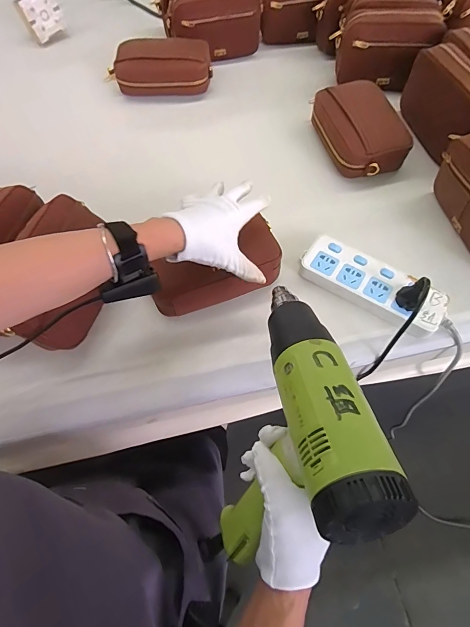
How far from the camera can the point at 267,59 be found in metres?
0.833

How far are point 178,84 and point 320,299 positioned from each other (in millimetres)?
534

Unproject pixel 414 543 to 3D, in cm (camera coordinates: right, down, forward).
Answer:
(49.3, 63.1, 100.5)

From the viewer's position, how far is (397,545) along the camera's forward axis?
40.26 inches

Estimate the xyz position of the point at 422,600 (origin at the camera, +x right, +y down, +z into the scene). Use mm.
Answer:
(461, 703, 897)

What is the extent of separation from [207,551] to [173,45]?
2.866 ft

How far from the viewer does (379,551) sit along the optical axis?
1.031 metres

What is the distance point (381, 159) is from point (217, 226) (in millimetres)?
354

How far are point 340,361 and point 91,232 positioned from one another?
0.277 m

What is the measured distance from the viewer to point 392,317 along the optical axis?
0.497m

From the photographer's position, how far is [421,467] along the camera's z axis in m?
1.147

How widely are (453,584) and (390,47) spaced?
121.6 cm

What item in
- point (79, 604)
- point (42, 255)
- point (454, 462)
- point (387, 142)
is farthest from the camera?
point (454, 462)

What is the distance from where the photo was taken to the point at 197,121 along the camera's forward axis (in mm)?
730

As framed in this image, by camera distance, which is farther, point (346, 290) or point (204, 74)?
point (204, 74)

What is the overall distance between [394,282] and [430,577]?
34.27 inches

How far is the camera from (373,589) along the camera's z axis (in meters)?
0.961

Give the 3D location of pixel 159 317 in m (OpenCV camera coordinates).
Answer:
(-0.109, 0.006, 0.527)

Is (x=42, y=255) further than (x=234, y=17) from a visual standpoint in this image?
No

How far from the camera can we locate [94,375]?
1.615 ft

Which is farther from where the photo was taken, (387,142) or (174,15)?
(174,15)

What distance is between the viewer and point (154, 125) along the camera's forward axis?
0.732 m

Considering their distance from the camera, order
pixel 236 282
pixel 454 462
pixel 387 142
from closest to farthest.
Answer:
1. pixel 236 282
2. pixel 387 142
3. pixel 454 462
